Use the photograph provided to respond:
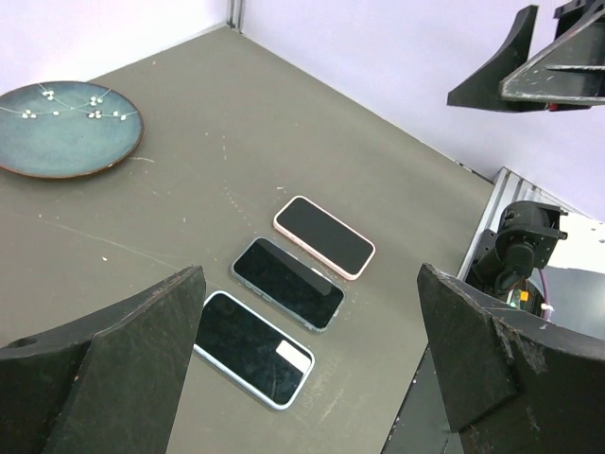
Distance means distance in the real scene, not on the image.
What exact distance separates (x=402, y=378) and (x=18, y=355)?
1.538 feet

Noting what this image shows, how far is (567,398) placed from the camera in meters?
0.062

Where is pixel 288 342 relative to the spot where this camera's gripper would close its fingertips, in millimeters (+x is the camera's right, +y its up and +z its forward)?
(-23, -120, 297)

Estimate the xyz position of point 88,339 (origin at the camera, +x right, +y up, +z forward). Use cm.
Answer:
(-4.6, -2.3, 7.7)

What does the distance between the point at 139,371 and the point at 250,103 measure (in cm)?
68.2

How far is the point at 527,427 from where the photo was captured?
0.074 metres

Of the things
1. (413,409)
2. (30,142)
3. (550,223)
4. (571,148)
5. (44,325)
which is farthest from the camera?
(571,148)

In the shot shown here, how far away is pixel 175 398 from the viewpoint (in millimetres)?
119

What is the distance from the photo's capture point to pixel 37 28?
1.831ft

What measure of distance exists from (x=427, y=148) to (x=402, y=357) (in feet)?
1.515

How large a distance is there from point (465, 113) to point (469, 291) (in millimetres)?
755

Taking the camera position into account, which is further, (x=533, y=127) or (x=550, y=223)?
(x=533, y=127)

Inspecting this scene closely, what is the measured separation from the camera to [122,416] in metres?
0.087

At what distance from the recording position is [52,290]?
424mm

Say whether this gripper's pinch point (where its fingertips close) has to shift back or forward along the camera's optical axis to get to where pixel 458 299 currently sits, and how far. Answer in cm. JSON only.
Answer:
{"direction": "back", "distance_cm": 4.1}

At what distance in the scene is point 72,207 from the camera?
0.493 metres

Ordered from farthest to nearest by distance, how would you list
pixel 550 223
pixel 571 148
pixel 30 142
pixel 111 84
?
1. pixel 571 148
2. pixel 111 84
3. pixel 30 142
4. pixel 550 223

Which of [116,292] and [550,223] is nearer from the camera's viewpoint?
[116,292]

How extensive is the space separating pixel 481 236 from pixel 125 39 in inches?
29.58

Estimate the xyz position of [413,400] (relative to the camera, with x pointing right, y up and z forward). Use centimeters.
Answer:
(13.0, -21.2, 44.9)

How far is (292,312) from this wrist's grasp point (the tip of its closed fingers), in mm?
336

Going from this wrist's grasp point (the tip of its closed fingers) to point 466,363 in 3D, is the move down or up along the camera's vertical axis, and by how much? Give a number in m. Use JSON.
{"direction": "down", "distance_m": 0.019}

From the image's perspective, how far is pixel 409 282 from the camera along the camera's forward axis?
55.5cm

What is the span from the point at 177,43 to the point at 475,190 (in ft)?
2.295

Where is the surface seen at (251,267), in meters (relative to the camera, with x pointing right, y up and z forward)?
(-0.074, -0.053, 0.496)

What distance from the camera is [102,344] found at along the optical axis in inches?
3.09
